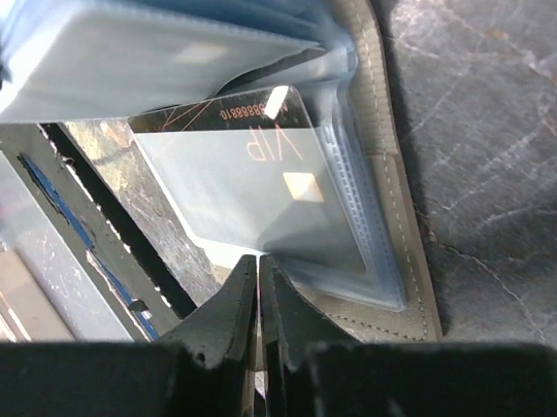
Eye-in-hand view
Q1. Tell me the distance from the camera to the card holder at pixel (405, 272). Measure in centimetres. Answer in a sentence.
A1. The range from the camera to the card holder at pixel (405, 272) is 11.6cm.

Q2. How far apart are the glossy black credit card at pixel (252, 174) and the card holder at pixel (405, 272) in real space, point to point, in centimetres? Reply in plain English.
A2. Straight-line distance, the glossy black credit card at pixel (252, 174) to the card holder at pixel (405, 272): 5.2cm.

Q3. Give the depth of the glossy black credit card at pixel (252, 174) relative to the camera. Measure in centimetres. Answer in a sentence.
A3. The camera depth at the glossy black credit card at pixel (252, 174) is 13.3cm.

